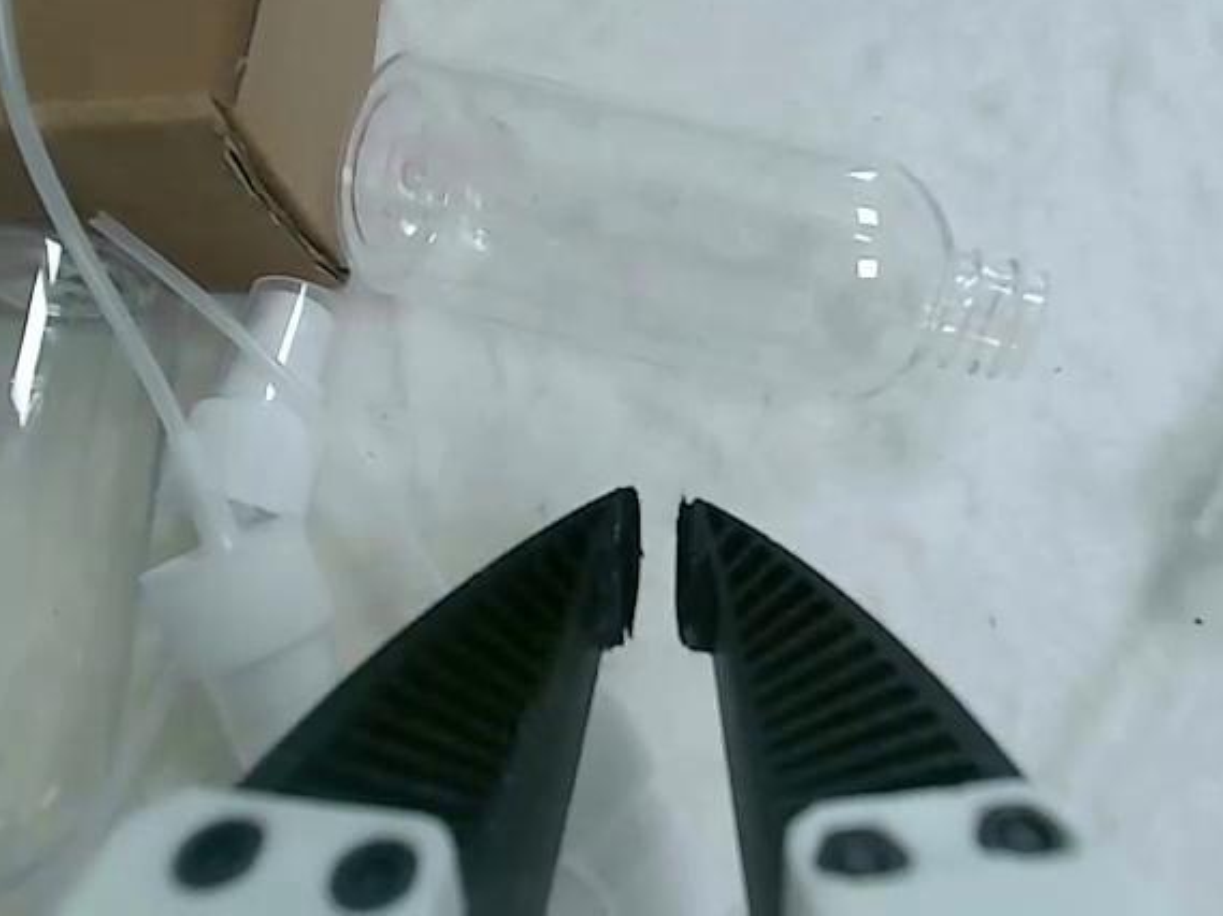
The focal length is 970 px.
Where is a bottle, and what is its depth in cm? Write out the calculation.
Pixel: (529, 205)
Opposite edges: (345, 162), (1033, 326)
Size in the image = sqrt((1033 - 345)**2 + (326 - 162)**2) = 707 px
Real size ~ 13.4 cm
Depth = focal length * real size / size in the image = 970 * 13.4 / 707 = 18.4 cm
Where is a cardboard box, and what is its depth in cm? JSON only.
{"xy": [198, 22], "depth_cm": 15.3}
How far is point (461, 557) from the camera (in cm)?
16.9
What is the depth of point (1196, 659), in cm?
16.1
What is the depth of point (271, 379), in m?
0.17
